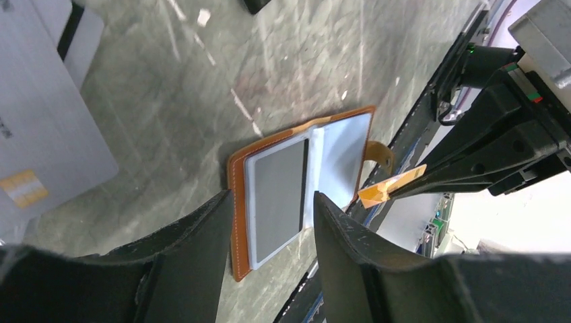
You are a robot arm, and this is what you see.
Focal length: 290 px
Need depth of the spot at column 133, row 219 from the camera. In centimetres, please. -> Around 14.1 centimetres
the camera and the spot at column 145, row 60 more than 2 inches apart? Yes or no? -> Yes
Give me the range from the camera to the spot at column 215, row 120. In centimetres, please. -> Around 15.7 centimetres
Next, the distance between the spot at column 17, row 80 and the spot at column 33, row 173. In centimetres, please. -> Around 2.9 centimetres
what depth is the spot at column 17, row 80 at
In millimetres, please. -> Around 81 millimetres
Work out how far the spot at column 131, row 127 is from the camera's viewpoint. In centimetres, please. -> Around 12.5 centimetres
